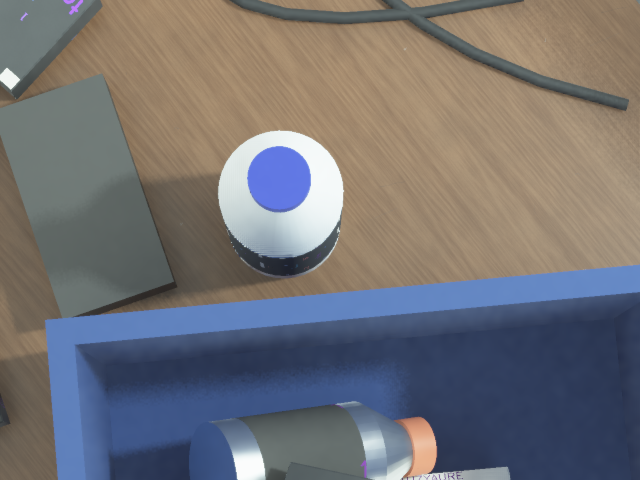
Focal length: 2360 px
What depth does the camera see the block at (x=85, y=199) at? Reply in plain English.
Answer:
About 1.25 meters.
What depth does the camera see the bottle at (x=313, y=444) at? Reply in plain English.
Answer:
About 1.17 meters.
What depth does the camera see pixel (x=249, y=343) at? Reply in plain English.
Answer:
About 1.20 meters.
What depth does the camera see pixel (x=277, y=11) at? Reply in plain English.
Answer:
About 1.29 meters.
What depth does the camera see pixel (x=219, y=50) at? Reply in plain English.
Answer:
About 1.29 meters.
What depth does the camera see pixel (x=581, y=385) at? Reply in plain English.
Answer:
About 1.27 meters.
Is it the case that pixel (x=536, y=293) lies farther from the camera than pixel (x=447, y=67)?
Answer:
No
